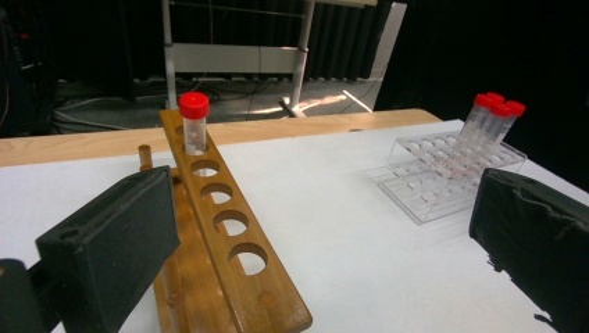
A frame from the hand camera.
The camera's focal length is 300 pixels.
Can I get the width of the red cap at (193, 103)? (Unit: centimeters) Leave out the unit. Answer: 2.0
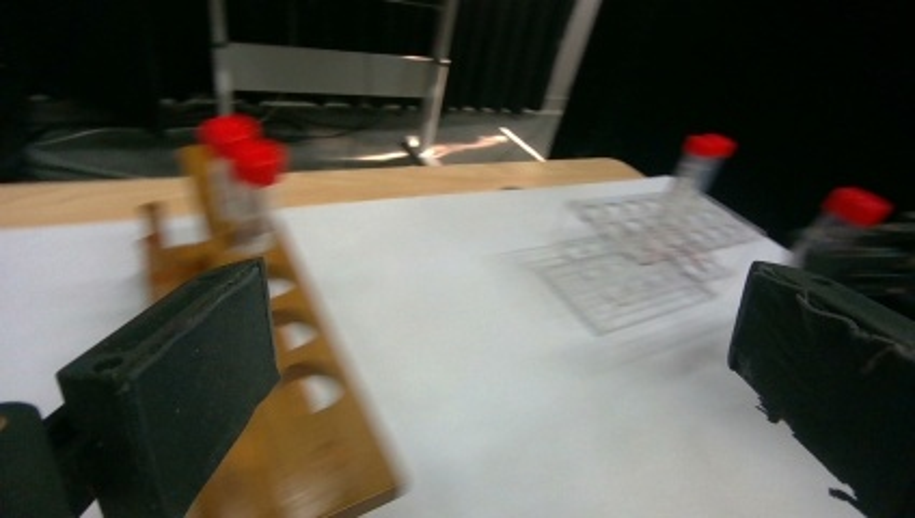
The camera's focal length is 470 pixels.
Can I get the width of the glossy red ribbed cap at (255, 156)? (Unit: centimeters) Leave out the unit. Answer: 2.0
